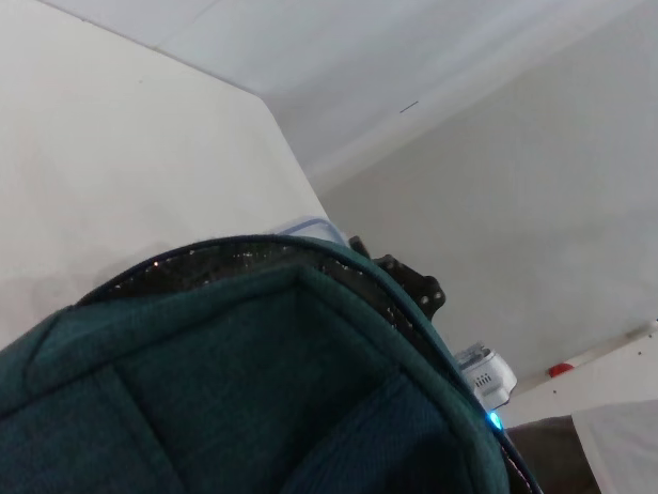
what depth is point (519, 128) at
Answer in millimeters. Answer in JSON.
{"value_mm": 1633}

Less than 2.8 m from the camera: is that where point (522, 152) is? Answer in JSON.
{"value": true}

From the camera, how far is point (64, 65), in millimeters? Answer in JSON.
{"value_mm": 480}

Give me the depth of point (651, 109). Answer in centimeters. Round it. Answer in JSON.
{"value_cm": 156}

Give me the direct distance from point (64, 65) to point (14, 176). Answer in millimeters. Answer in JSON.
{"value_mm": 142}

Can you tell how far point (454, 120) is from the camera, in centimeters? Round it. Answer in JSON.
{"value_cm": 166}

